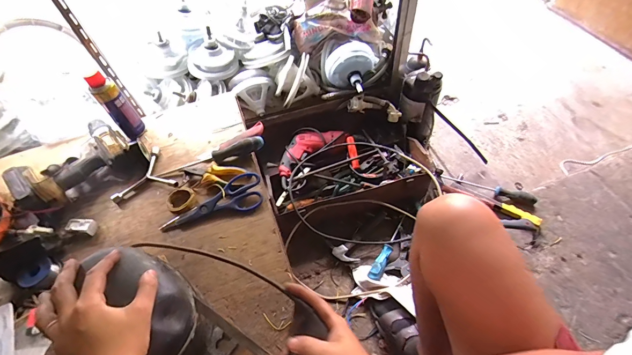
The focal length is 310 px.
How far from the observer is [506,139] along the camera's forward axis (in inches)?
43.90

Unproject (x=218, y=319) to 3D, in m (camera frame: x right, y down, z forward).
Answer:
(-0.126, 0.185, 0.408)

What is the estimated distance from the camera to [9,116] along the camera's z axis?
2.661ft

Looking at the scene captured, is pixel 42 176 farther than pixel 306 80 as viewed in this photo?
No

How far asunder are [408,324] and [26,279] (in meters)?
0.754

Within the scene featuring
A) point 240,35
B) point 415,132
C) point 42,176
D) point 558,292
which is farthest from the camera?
point 415,132

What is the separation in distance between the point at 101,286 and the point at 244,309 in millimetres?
230

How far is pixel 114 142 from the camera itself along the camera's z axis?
2.261ft

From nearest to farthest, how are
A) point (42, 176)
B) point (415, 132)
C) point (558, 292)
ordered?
point (42, 176)
point (558, 292)
point (415, 132)

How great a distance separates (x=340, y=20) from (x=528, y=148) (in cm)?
76.3

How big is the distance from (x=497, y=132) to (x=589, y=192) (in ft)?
1.069

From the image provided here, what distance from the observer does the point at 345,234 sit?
979mm

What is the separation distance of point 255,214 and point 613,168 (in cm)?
111.7

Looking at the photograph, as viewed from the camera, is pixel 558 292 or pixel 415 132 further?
pixel 415 132

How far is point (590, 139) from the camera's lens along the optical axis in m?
1.068

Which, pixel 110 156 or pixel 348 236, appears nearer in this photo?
pixel 110 156

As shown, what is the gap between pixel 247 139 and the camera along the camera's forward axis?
68.1 cm

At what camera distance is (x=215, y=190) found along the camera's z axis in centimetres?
65.6

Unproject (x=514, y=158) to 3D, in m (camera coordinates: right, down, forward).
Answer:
(0.666, -0.062, 1.053)

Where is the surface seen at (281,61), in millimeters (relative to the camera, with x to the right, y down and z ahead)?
(-103, -344, 935)

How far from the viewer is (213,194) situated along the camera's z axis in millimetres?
654

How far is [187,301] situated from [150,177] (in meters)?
0.360

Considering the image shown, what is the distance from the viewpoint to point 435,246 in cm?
44.7
